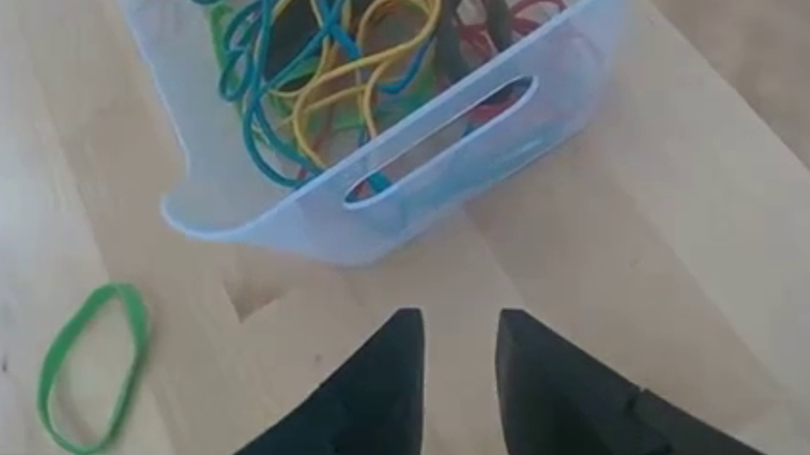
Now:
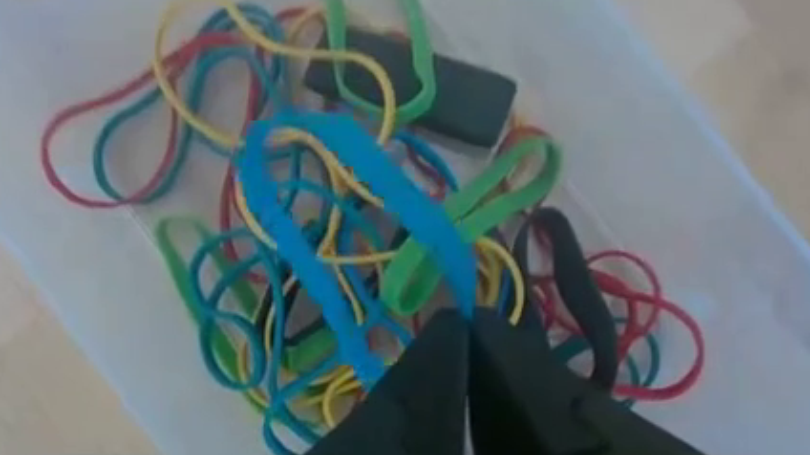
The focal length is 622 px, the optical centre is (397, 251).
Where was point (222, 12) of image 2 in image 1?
out of view
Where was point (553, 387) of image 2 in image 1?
on the gripper
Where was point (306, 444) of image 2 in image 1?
[282, 170]
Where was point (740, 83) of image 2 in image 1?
out of view
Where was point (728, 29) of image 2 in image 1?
out of view
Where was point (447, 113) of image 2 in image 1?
out of view
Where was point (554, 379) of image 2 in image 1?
on the gripper
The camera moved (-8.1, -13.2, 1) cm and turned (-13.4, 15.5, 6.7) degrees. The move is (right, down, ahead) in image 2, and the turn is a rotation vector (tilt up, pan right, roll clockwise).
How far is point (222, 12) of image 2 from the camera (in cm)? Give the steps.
Same point in image 1: out of view, so can't triangulate
Depth ~ 19.7 cm
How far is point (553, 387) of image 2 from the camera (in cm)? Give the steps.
Same point in image 1: it moves with the camera, so can't triangulate
Depth ~ 7.7 cm
